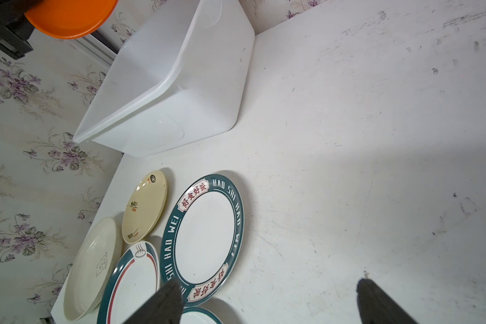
Query: Check the wrist cam and decide if the hand goes up or down to aim at the plastic bin @ column 167, row 100.
Result: up
Query: Need to know: does aligning with the plastic bin @ column 167, row 100 require a leftward move of the jaws?
Result: yep
Query: Are the gripper fingertips closer than 40 cm to the green-rimmed plate @ column 202, row 239?
Result: yep
Query: What lateral and vertical jog brings the TCP onto the line toward the orange plate @ column 75, row 9? (Unit: centimetres) Number only. Count left and up as positive.
Result: [+25.6, +14.1]
Query: How far away does the orange plate @ column 75, row 9 sit from the point where this was shot? (Unit: centimetres) Number only.
Result: 27.9
Query: distance camera the plastic bin @ column 167, row 100
(Unit: centimetres) Number only.
Result: 31.4
